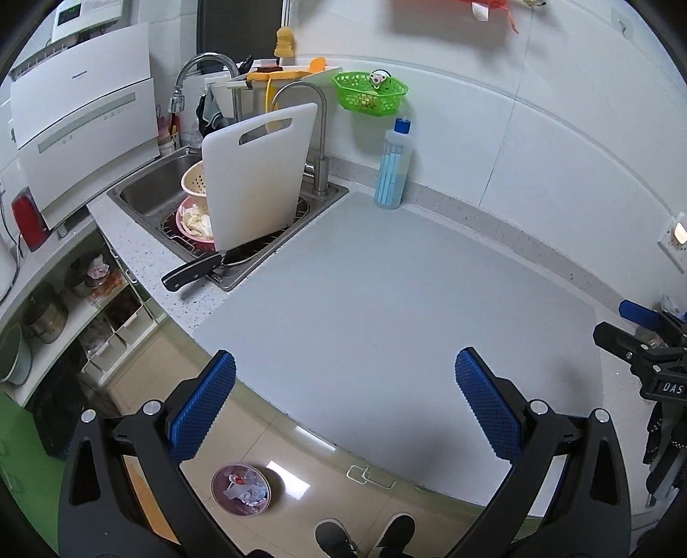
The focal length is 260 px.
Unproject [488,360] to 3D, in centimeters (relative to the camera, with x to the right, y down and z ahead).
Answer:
(22.6, 12.7, 34.7)

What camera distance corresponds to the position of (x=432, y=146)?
20.28 inches

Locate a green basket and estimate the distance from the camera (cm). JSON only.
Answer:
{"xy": [369, 93], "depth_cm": 40.8}

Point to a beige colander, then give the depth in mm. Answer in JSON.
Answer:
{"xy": [193, 183], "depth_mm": 519}

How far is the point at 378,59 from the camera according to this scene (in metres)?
0.43

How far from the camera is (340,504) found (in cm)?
75.2

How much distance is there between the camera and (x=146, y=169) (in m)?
0.74

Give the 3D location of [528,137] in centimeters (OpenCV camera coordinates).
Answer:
(37.9, -28.6, 38.0)

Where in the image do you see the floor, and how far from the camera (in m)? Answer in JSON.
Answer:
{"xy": [296, 494], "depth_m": 0.768}

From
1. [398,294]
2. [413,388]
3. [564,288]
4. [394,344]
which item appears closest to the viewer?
[413,388]

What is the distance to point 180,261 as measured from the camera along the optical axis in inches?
17.09

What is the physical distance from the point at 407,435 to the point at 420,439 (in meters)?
0.02

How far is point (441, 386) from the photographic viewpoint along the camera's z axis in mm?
318

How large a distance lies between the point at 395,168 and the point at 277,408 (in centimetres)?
49.4

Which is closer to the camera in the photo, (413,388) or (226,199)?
(413,388)

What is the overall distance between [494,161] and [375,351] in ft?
1.52

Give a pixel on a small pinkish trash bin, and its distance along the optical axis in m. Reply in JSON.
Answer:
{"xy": [241, 489], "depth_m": 0.689}

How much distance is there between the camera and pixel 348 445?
0.856 ft

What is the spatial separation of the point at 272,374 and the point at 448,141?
0.56 metres

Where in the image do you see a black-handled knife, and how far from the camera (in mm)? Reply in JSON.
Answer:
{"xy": [193, 271], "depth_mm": 369}

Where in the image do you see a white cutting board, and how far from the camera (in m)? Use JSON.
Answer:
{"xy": [258, 176], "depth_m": 0.401}

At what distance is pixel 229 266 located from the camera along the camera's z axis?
0.43 meters

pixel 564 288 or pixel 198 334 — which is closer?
pixel 198 334
